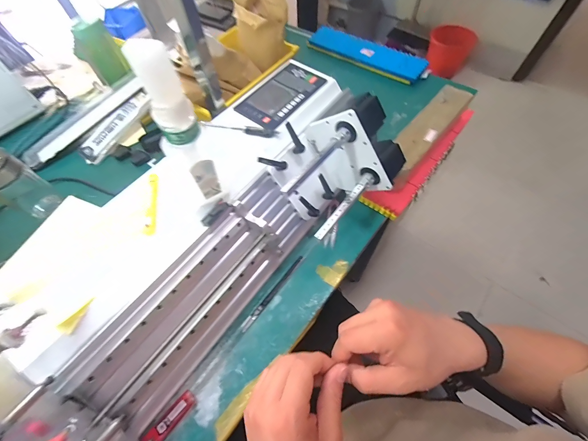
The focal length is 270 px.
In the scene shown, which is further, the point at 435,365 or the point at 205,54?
the point at 205,54

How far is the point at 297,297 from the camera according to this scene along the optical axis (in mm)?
458

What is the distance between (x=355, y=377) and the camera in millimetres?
275

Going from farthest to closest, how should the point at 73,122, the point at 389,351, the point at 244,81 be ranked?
the point at 73,122, the point at 244,81, the point at 389,351

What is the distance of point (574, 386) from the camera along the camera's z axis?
0.304 m

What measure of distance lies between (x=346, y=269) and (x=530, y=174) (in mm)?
1572

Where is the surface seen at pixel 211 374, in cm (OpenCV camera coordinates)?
(-12.4, 23.2, 41.0)

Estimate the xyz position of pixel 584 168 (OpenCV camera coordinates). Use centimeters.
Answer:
(145.5, -26.3, 136.9)

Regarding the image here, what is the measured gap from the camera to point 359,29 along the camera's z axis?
78.25 inches

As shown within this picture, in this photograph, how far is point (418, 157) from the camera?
0.490 m

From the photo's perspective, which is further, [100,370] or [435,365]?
[100,370]

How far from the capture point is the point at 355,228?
0.524 meters

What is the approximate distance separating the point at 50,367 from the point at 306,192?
0.399 m

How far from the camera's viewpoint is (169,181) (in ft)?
1.444

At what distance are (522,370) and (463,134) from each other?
5.559ft

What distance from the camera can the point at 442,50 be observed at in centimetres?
166.8

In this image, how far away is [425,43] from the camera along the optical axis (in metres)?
1.778

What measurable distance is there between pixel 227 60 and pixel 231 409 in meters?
0.618

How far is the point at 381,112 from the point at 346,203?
145 mm

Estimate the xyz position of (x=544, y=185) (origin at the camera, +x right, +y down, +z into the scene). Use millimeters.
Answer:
(1277, -181, 1396)

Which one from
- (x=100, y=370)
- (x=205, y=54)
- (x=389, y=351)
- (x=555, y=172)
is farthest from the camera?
(x=555, y=172)

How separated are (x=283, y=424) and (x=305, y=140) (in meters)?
0.390

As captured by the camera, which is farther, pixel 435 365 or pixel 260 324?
pixel 260 324
